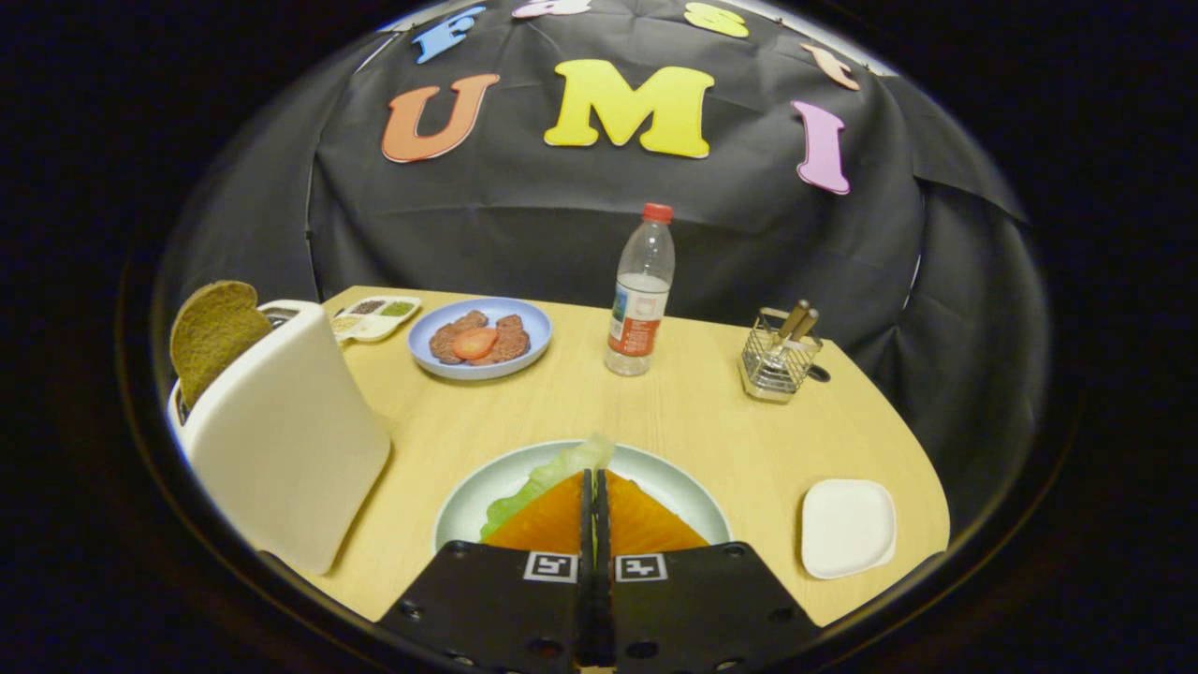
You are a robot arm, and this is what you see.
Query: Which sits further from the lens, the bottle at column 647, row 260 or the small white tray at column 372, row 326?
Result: The small white tray
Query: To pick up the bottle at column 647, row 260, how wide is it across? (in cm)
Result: Roughly 5.9 cm
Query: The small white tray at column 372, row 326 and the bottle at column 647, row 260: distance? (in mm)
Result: Roughly 445 mm
